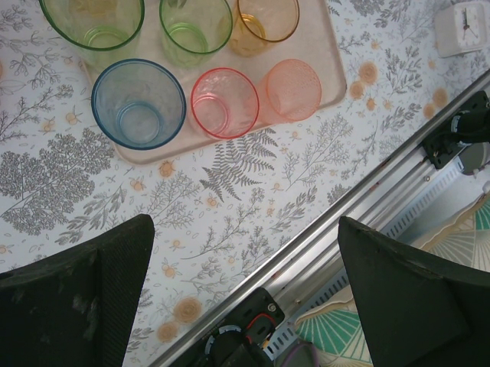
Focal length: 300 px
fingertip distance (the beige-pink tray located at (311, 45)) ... 43.1 cm
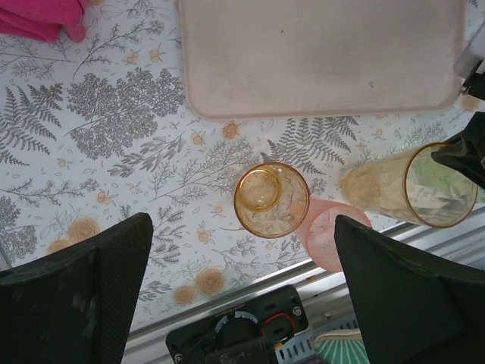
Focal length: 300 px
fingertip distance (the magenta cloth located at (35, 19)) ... 31.5 cm
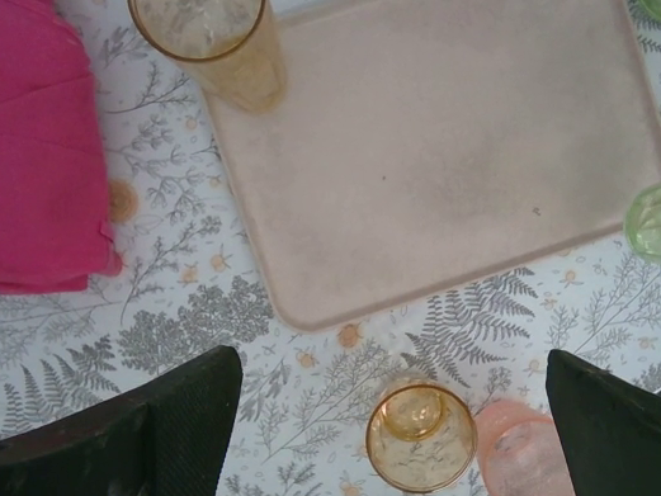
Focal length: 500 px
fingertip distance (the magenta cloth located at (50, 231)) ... 34.9 cm
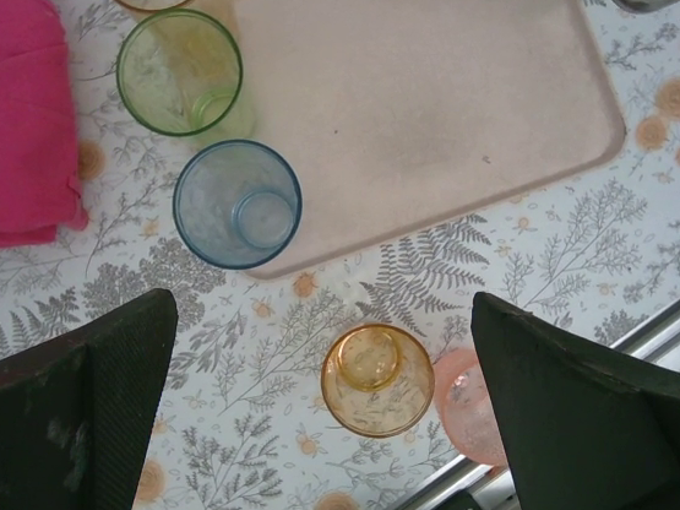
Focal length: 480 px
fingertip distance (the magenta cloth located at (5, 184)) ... 35.1 cm
